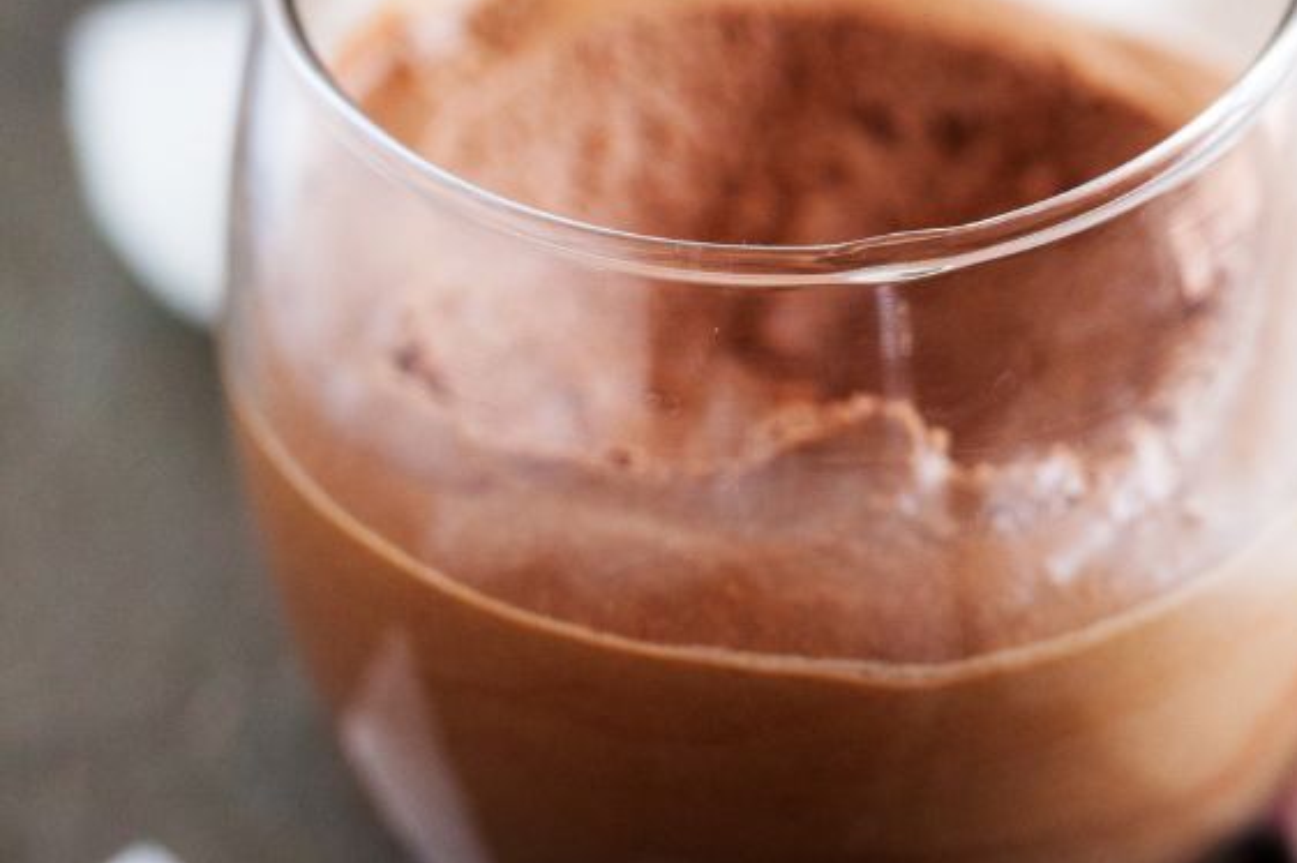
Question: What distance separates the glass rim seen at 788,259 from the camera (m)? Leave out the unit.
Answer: 0.277

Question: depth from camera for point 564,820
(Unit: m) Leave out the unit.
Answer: 0.300

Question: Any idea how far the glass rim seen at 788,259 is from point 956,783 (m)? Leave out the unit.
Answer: 0.038

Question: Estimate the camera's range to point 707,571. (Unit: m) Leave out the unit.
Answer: 0.286

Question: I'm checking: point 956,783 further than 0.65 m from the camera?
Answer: no

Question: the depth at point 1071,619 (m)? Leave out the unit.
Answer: 0.289

